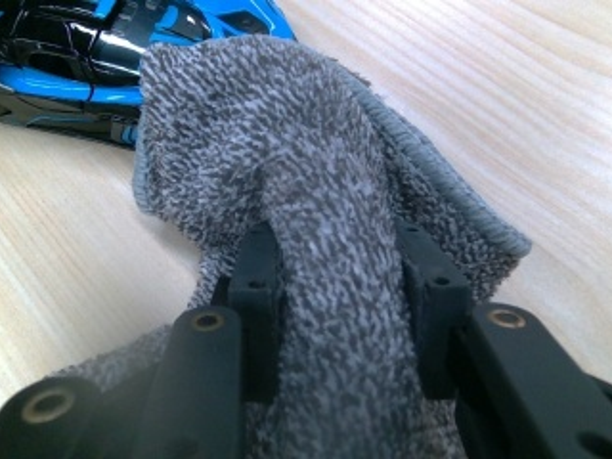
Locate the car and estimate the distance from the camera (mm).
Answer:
[62, 52], 128 mm

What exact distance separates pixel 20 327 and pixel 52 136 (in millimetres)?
71

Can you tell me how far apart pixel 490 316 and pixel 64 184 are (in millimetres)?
142

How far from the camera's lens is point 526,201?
140mm

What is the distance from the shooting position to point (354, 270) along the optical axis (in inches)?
2.93

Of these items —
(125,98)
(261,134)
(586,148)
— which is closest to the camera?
(261,134)

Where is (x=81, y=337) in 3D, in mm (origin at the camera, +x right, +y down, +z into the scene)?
(-69, 33, 125)

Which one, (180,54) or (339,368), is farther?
(180,54)

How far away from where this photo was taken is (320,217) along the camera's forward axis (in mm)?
79

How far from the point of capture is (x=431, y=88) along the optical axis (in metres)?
0.158

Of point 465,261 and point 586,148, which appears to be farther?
point 586,148

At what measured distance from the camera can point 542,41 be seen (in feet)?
0.545

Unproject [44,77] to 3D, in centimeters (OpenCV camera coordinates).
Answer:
(-8.4, -4.9, 13.0)

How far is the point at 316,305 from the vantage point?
2.85 inches

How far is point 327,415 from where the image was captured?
0.065 metres

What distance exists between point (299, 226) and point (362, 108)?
0.035m

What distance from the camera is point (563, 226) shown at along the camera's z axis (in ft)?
0.449

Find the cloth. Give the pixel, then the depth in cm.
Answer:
(320, 192), 8.1 cm

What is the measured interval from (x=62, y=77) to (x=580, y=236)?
0.174 meters
